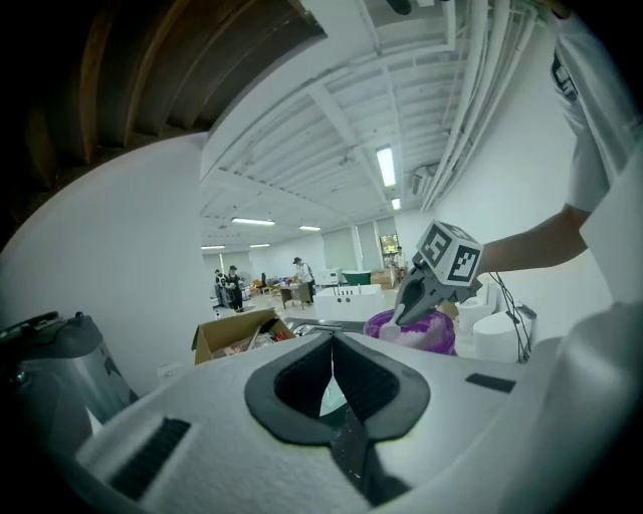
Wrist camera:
what is distance between the surface at <375, 256> and the surface at <209, 195>
About 4.65 m apart.

Give the depth of the surface at <209, 195> relative to the camera.
Maybe 2.24 m.

Please tell me the depth of the surface at <375, 256> as seen from the camera.
4.83 m, roughly.

Does the surface at <415, 180> fall at a range of less than 5 m from the camera?
yes

Determine whether the surface at <307, 142> is located at a distance greater than 3 m from the camera.
no

Work out which of the surface at <329, 127> and the surface at <313, 265> is closer to the camera.
The surface at <329, 127> is closer.

what is distance between the surface at <254, 141> and the surface at <415, 180>
My estimate is 2.89 m.

I'd like the distance from the camera to the surface at <254, 141>.
Around 1.41 m.

